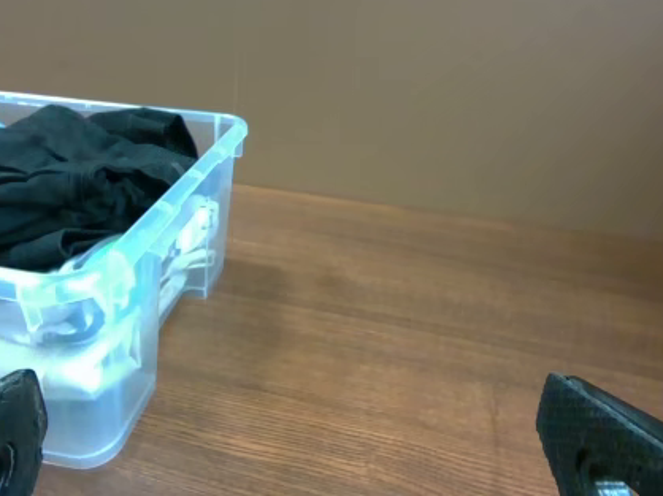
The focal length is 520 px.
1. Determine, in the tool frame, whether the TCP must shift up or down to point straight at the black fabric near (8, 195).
down
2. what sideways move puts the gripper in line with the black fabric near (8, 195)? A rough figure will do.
165 mm left
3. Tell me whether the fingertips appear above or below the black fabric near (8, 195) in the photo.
below
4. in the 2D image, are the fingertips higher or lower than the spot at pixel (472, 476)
higher
